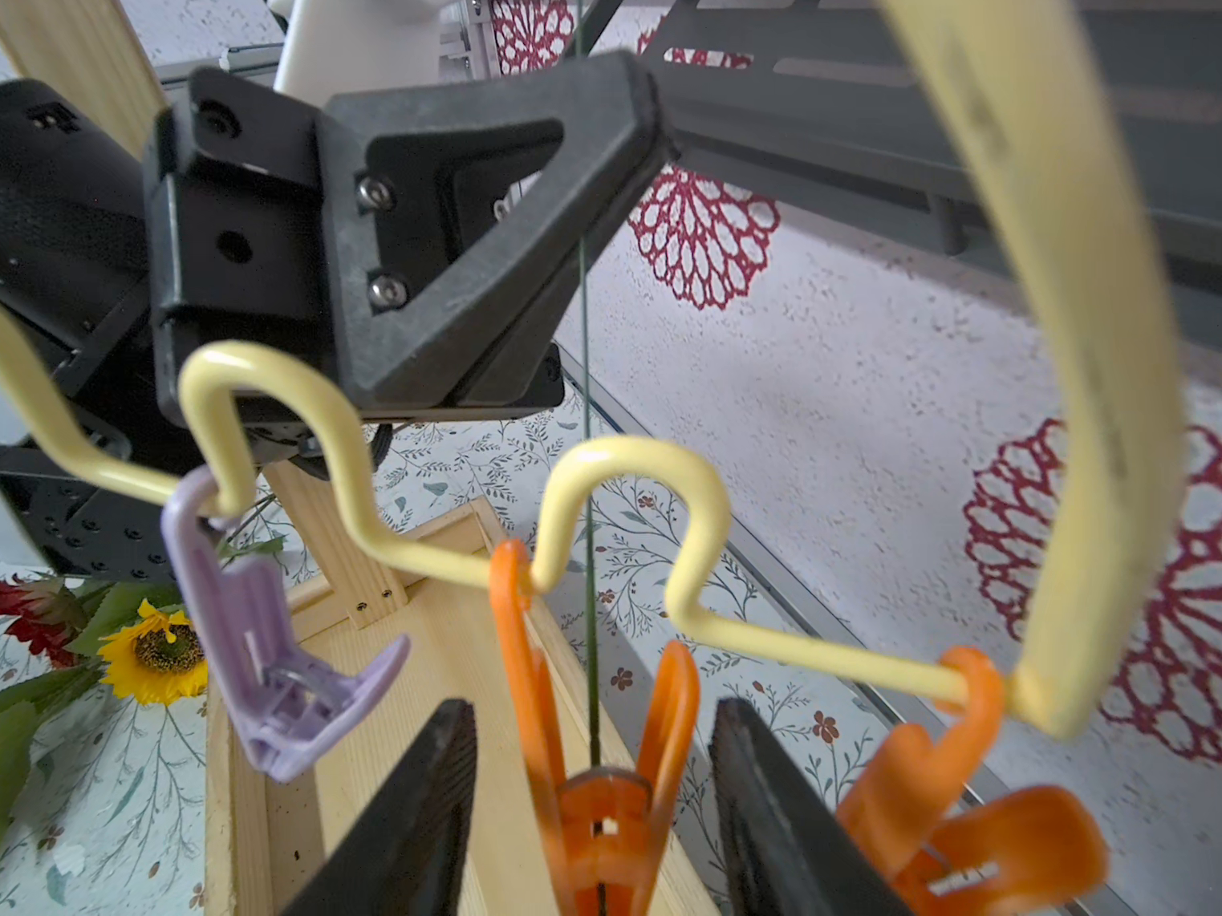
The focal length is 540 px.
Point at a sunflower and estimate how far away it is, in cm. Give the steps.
Position in the image: (158, 670)
Edges: (139, 622), (164, 703)
Size in pixels = √((164 - 139)² + (703 - 622)²) = 85 px
Actual size ≈ 7.0 cm
Distance from the camera = focal length · actual size / size in pixels = 540 · 7.0 / 85 = 44.5 cm
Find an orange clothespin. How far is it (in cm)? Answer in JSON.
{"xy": [607, 810], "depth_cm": 8.9}
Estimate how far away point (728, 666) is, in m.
0.42
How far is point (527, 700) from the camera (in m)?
0.09
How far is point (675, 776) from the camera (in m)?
0.09
